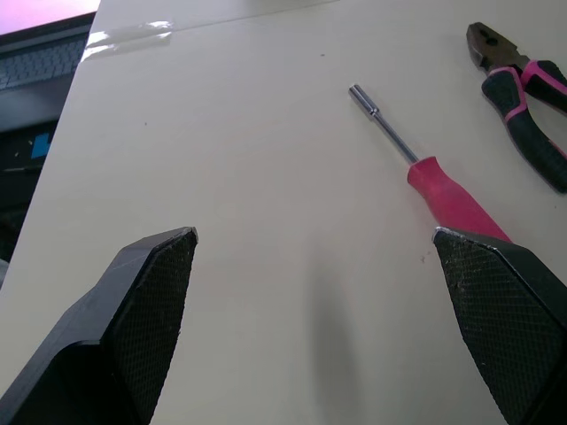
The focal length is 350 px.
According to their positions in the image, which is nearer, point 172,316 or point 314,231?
point 172,316

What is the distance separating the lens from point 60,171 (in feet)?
0.891

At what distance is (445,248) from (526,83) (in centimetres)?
20.0

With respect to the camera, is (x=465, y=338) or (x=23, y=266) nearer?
(x=465, y=338)

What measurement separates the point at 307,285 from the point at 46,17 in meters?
0.754

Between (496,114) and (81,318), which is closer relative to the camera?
(81,318)

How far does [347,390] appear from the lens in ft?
0.510

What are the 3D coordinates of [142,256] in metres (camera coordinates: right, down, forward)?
(-0.029, 0.010, 0.072)

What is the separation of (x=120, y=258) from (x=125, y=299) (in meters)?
0.014

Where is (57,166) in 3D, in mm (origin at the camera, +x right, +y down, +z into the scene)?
(-179, -35, 276)

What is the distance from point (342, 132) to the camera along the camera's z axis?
239 mm

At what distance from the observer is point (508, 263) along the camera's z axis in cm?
6.9

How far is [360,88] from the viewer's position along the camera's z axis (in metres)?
0.253

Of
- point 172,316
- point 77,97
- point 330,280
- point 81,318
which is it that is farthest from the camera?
point 77,97

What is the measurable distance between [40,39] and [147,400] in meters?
0.798

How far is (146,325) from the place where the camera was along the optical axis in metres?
0.066

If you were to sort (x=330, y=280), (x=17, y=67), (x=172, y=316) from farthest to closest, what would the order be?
(x=17, y=67) → (x=330, y=280) → (x=172, y=316)

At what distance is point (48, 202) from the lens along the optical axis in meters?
0.256

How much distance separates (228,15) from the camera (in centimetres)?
34.6

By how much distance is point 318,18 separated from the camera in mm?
320

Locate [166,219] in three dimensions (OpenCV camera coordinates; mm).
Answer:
(-75, 6, 226)

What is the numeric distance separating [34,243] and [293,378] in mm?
199

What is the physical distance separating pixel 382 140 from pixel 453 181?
0.055 metres
